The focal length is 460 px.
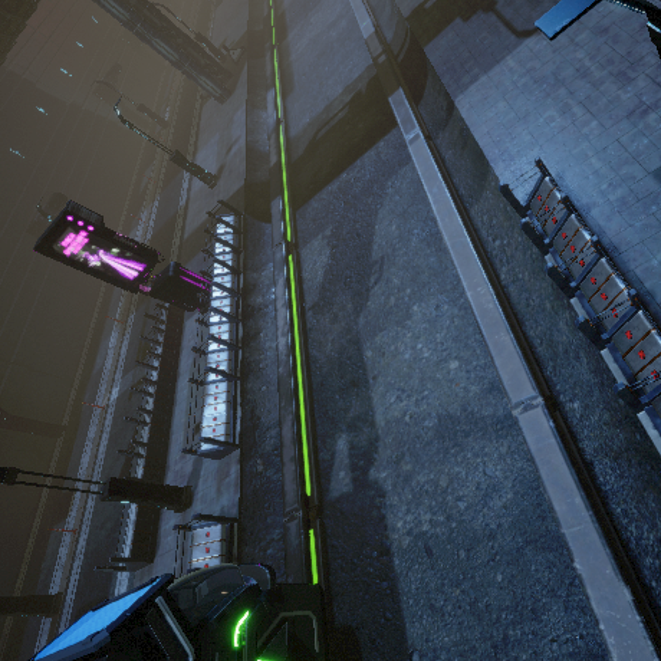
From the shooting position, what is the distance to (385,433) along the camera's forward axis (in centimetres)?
1195

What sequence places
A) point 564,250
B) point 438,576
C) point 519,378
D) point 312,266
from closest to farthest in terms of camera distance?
1. point 564,250
2. point 519,378
3. point 438,576
4. point 312,266

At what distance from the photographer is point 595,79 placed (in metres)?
9.81

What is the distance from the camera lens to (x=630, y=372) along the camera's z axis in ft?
23.6

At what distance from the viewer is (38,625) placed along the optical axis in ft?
61.7

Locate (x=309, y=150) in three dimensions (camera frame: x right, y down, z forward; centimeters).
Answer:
(-92, -849, 2104)

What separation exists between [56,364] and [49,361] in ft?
1.25

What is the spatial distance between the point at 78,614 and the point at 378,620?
11967mm

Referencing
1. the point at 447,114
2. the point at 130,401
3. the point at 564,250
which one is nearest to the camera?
the point at 564,250

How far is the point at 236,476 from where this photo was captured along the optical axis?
45.4ft

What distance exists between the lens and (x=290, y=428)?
531 inches

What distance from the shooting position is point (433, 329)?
12.0 m

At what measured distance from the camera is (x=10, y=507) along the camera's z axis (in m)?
22.9

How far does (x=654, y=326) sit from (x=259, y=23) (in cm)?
3831

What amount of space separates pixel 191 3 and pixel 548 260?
220 feet

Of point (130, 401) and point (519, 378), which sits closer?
point (519, 378)

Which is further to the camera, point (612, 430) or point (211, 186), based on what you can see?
point (211, 186)

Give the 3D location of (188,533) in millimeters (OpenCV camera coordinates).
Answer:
(-4013, 5820, 14410)

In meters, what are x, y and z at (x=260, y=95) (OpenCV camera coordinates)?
(-4.19, -14.45, 27.50)

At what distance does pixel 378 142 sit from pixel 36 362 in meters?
21.8

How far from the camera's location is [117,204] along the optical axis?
36289mm

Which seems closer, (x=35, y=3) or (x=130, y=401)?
(x=130, y=401)

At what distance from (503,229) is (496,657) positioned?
8.87 m
